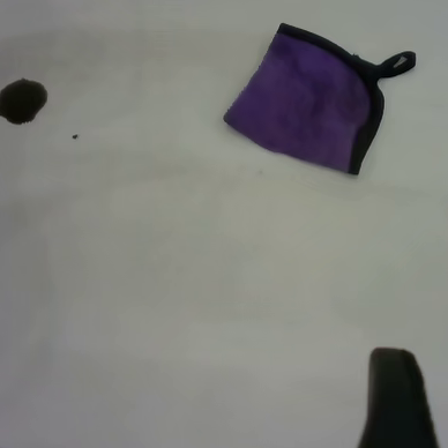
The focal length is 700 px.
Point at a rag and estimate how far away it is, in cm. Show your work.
Pixel: (300, 112)
Edges: (262, 60), (380, 122)
Span in the image = sqrt((380 - 262)^2 + (122 - 60)^2) = 133 px
Actual span: about 11.4 cm
Distance from the camera = focal length * actual span / span in the image = 700 * 11.4 / 133 = 60.0 cm
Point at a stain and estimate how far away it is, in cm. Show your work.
Pixel: (21, 101)
Edges: (6, 118), (35, 81)
Span in the image = sqrt((35 - 6)^2 + (118 - 81)^2) = 47 px
Actual span: about 4.1 cm
Distance from the camera = focal length * actual span / span in the image = 700 * 4.1 / 47 = 61.1 cm
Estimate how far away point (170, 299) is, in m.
0.503
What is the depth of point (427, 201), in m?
0.550
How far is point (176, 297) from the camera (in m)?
0.503
